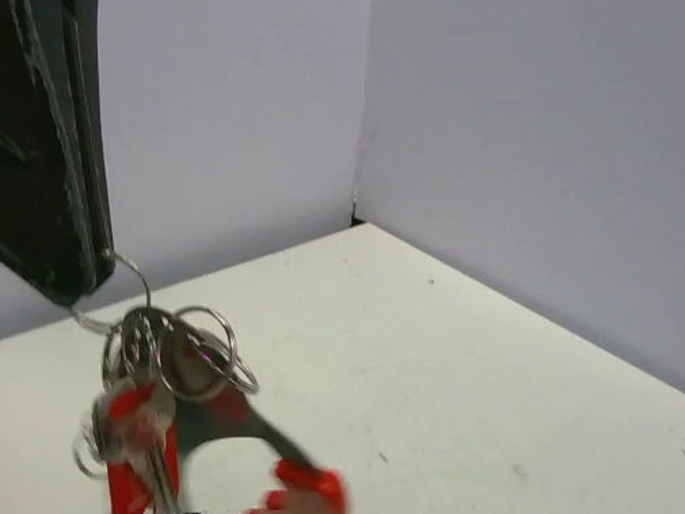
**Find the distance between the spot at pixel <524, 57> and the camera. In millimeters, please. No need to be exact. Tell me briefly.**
Roughly 711 millimeters from the viewpoint.

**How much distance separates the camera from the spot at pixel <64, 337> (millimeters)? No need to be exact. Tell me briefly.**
627 millimeters or so.

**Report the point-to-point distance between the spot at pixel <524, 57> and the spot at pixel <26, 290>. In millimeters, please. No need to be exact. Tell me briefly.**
approx 694 millimeters

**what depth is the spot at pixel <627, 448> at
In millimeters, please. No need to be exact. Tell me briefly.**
Maybe 508 millimeters.

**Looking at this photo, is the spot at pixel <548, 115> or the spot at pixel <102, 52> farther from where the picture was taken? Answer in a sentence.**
I'd go with the spot at pixel <548, 115>.

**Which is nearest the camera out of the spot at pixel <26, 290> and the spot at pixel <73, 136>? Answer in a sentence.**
The spot at pixel <73, 136> is closer.

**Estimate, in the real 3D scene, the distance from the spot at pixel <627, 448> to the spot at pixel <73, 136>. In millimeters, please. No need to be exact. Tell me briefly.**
About 551 millimeters apart.

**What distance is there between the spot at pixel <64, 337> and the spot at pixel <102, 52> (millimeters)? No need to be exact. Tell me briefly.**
Around 337 millimeters.

